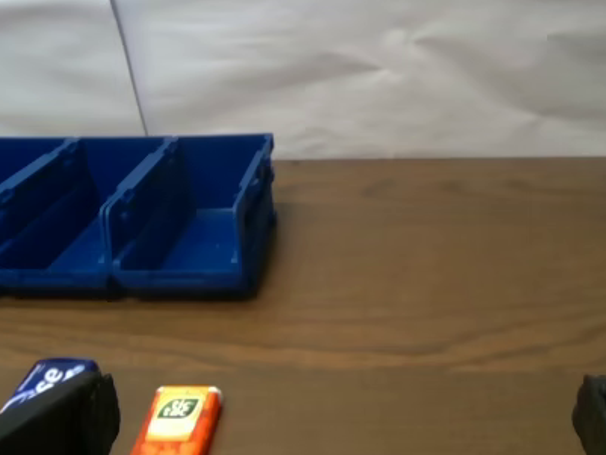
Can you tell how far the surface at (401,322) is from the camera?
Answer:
Approx. 360mm.
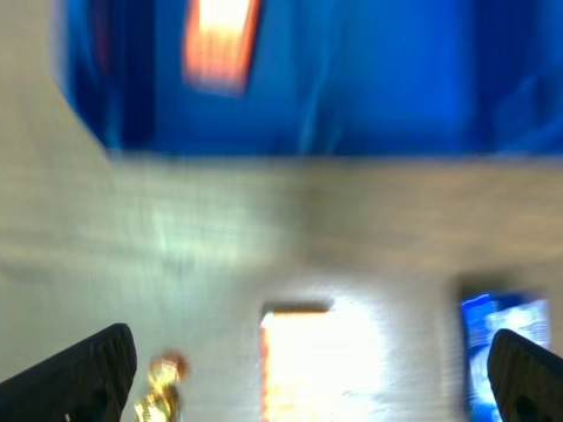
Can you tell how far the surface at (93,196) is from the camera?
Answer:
Approx. 219mm.
